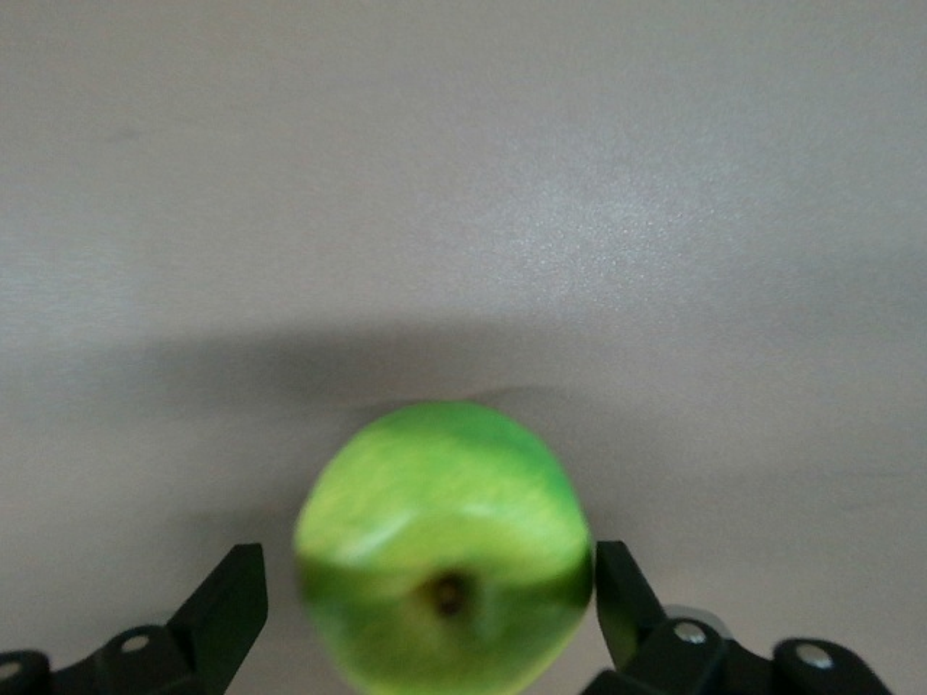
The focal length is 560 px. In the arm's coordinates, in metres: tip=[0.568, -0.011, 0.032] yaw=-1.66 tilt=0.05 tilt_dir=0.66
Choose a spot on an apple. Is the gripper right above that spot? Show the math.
Apple: at (442, 543)
Going straight down, the gripper lands at: (430, 553)
Error right in the picture ~ 0.007 m
Error up in the picture ~ 0.017 m
Picture right, in the arm's axes = (cos(yaw), sin(yaw)) = (cos(-1.66), sin(-1.66)) = (-0.089, -0.996)
Picture up, in the arm's axes = (-sin(yaw), cos(yaw)) = (0.996, -0.089)
Move = error right * picture right + error up * picture up = 0.007 * (-0.089, -0.996) + 0.017 * (0.996, -0.089) = (0.016, -0.008) m
Target = tip + move = (0.568, -0.011) + (0.016, -0.008) = (0.584, -0.019) m
Length of the move = sqrt(0.016**2 + (-0.008)**2) = 0.018 m
Lined up (within 0.02 m)? 0.018 < 0.02, so yes
